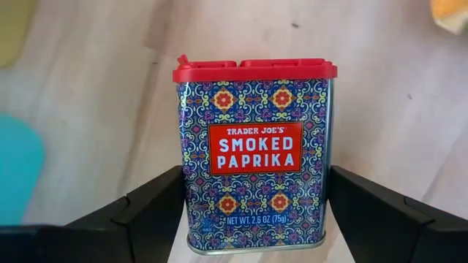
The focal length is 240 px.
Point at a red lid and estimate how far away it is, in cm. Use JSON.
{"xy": [303, 69], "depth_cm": 8.3}
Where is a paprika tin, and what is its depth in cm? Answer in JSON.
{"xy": [256, 117], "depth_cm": 8.6}
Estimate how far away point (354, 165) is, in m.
0.134
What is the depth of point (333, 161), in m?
0.133
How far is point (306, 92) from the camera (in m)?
0.085
